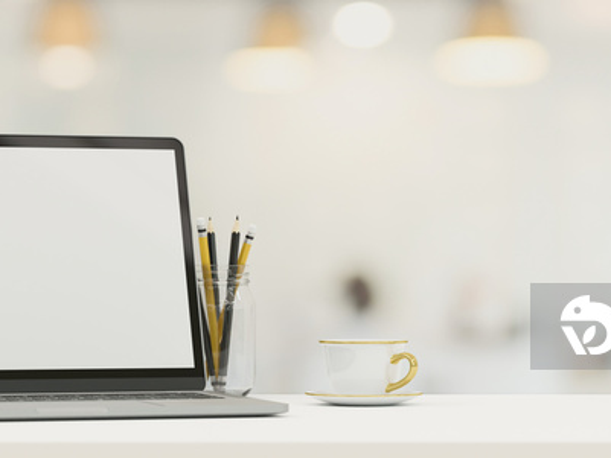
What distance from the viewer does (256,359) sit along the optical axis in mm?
1546

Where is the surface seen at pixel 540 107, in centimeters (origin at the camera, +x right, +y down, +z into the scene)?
(29, -15, 158)

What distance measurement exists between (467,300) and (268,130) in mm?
322

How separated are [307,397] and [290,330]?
11 cm

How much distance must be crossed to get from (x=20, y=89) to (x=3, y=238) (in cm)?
22

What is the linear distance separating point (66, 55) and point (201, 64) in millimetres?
166

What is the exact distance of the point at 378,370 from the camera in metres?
1.38

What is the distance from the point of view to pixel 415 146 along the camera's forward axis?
157cm

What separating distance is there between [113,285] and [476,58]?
53 centimetres

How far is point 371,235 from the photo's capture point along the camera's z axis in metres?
1.57

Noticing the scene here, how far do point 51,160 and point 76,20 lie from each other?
20 centimetres

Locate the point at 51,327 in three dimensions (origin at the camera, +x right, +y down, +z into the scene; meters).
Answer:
(-0.28, 0.11, 1.39)

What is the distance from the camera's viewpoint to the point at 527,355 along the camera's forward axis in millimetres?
1564

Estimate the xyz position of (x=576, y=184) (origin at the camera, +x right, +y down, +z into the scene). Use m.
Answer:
(0.34, -0.05, 1.58)

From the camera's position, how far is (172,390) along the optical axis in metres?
1.40

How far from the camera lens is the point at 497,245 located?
1.57 metres

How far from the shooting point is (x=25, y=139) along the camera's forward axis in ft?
4.76

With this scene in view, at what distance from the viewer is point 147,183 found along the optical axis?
4.84 ft
